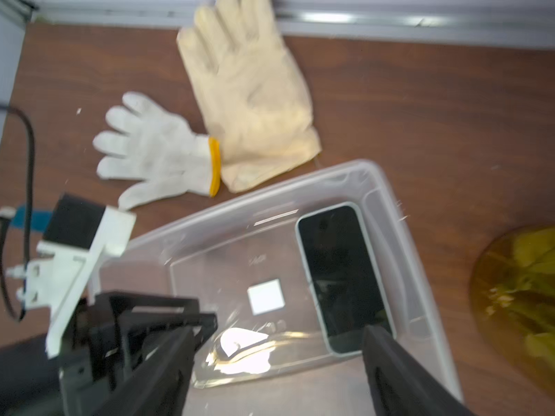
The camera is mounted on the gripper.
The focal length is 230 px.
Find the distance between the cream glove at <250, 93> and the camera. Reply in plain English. In this image, the depth of the cream glove at <250, 93> is roughly 0.29 m.
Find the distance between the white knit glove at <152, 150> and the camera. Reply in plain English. In this image, the depth of the white knit glove at <152, 150> is roughly 0.32 m.
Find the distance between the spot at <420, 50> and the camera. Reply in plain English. In this image, the depth of the spot at <420, 50> is roughly 0.29 m.
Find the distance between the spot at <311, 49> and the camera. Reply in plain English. In this image, the depth of the spot at <311, 49> is roughly 0.31 m.
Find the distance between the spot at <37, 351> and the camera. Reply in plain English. In this image, the depth of the spot at <37, 351> is roughly 0.13 m.
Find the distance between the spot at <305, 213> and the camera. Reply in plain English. In this image, the depth of the spot at <305, 213> is roughly 0.29 m.
